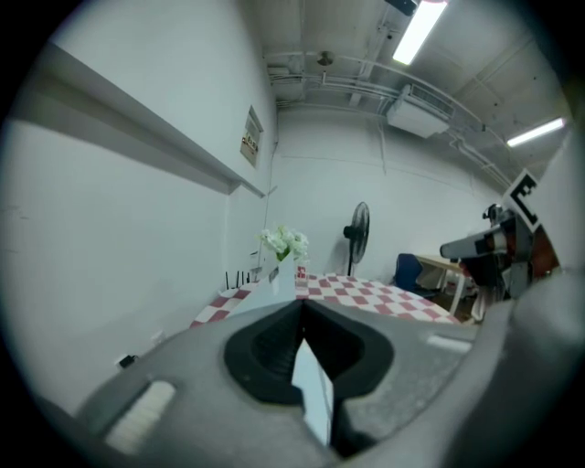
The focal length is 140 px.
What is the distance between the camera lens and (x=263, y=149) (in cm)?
154.8

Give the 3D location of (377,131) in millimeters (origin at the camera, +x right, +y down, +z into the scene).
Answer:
(1318, -1687, 1782)

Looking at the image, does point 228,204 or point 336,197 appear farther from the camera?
point 336,197

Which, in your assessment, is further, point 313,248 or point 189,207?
point 313,248

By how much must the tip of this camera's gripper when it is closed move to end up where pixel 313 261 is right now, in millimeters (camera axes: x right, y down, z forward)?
(201, 356, 1795)

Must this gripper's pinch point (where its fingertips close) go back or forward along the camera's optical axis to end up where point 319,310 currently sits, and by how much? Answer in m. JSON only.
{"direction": "back", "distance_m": 0.020}

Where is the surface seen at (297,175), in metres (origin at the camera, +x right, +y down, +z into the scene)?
(-0.010, -0.828, 1.879)

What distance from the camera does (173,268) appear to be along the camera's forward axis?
2.130 feet

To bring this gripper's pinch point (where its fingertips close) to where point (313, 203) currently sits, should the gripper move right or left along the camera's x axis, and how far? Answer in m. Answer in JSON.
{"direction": "right", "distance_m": 0.199}

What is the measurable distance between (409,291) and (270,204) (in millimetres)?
2152

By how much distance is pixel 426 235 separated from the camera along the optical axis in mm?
1818

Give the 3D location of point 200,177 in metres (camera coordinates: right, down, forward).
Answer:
(-0.697, -0.395, 0.825)

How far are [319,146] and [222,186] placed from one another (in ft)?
4.961

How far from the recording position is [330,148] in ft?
6.042

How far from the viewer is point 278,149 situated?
1.876 m

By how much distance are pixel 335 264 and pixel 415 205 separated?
64.28 inches

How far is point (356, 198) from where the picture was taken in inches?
72.96

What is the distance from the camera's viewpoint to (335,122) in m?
1.806

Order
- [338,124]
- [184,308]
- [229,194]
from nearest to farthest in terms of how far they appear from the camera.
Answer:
[184,308] < [229,194] < [338,124]

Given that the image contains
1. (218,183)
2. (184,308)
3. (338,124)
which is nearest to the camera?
(184,308)

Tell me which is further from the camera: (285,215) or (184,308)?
(285,215)

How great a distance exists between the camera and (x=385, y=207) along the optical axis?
1.836 metres

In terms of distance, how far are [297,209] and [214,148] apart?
1307 millimetres

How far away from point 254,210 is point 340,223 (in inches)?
45.56

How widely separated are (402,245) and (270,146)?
8.124 ft

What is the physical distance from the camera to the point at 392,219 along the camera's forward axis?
6.025 ft

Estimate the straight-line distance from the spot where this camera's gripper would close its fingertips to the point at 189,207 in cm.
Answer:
100.1
